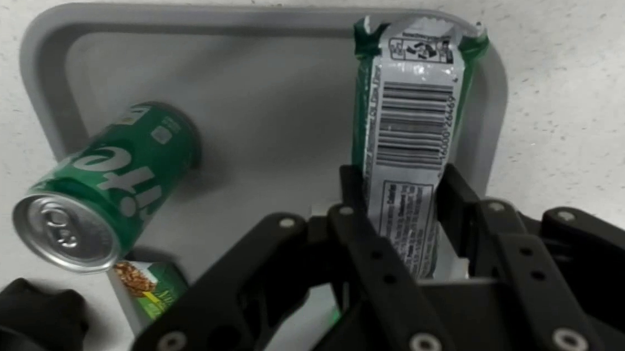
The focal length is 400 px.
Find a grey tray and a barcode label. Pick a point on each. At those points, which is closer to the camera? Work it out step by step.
Grey tray: at (247, 66), depth ≈ 25.8 cm
Barcode label: at (418, 105), depth ≈ 14.0 cm
Depths: 14.0 < 25.8
Closer to the camera: barcode label
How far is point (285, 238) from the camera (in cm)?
11.3
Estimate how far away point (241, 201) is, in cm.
31.8
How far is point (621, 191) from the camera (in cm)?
28.1
